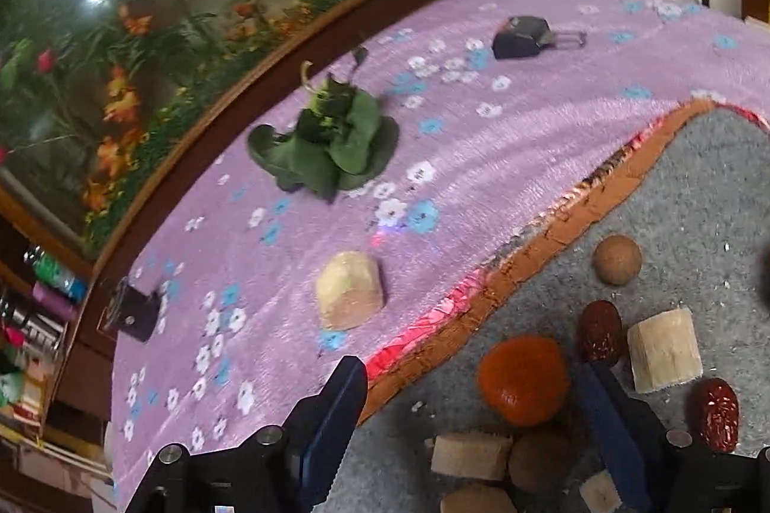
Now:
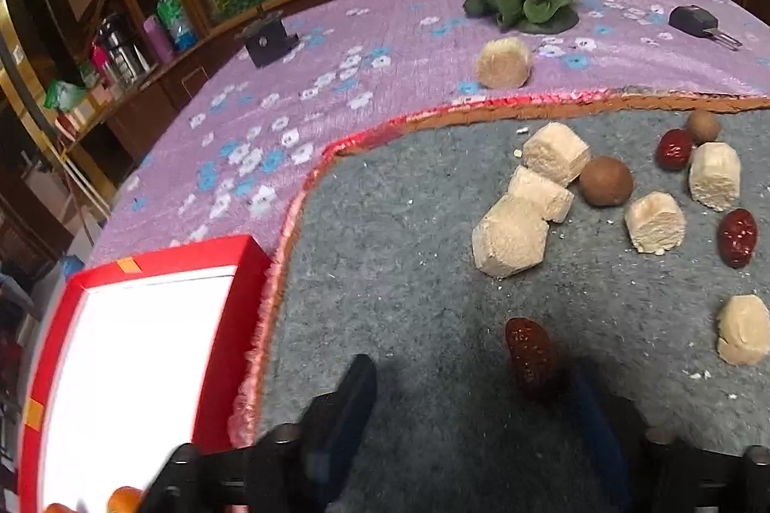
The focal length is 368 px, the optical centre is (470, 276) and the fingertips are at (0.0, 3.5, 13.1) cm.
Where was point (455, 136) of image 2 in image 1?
[357, 449]
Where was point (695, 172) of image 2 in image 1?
[640, 376]
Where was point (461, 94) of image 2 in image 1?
[331, 355]
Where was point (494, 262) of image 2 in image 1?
out of view
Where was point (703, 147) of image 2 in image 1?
[639, 335]
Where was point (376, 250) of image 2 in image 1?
out of view
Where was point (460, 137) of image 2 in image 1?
[362, 450]
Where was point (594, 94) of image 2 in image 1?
[467, 288]
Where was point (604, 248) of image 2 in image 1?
out of view
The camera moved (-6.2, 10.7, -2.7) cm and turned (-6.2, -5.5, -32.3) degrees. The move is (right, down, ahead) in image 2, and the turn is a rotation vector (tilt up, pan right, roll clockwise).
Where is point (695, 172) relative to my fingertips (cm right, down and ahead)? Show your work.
In image 1: (640, 376)
Lens distortion: too large to triangulate
Depth by eye ≈ 15.0 cm
Right of the camera ≈ 11.0 cm
Down from the camera ≈ -5.0 cm
From the fingertips = (right, down, depth) − fingertips = (11.0, -5.0, 15.0) − (0.0, 3.5, 13.1) = (11.0, -8.5, 1.9) cm
If I closed now, would that point be between the fingertips? no
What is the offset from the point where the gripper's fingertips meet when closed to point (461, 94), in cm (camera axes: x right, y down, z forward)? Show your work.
In image 1: (331, 355)
Lens distortion: too large to triangulate
Depth by eye ≈ 23.6 cm
Right of the camera ≈ -0.6 cm
Down from the camera ≈ -12.7 cm
From the fingertips = (right, down, depth) − fingertips = (-0.6, -12.7, 23.6) − (0.0, 3.5, 13.1) = (-0.6, -16.2, 10.5) cm
If I closed now, would that point be between the fingertips? no
